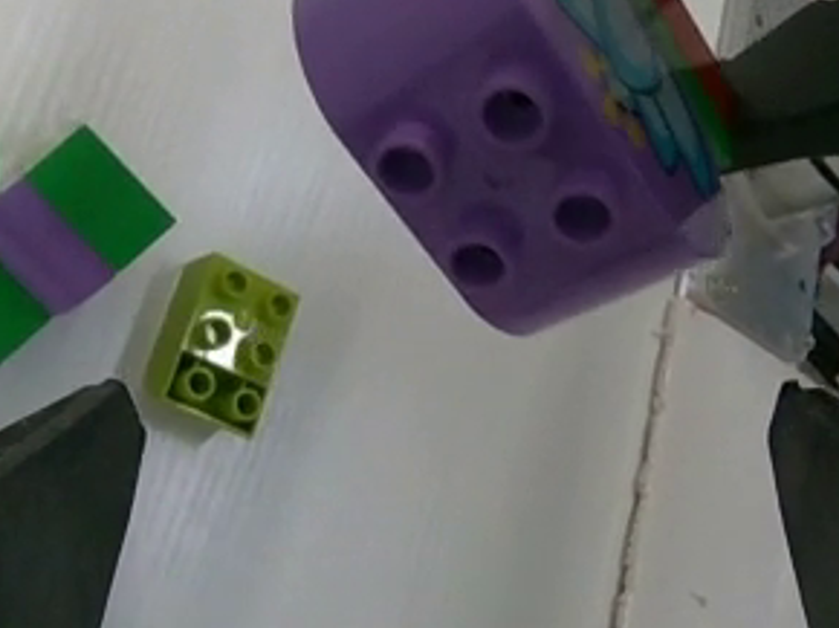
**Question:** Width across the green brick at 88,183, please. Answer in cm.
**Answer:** 1.9 cm

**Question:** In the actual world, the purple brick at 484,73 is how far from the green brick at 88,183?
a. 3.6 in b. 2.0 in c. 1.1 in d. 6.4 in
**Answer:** d

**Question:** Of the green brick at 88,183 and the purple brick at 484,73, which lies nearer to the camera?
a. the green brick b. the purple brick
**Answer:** b

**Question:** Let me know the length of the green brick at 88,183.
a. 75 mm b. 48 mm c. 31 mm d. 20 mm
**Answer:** c

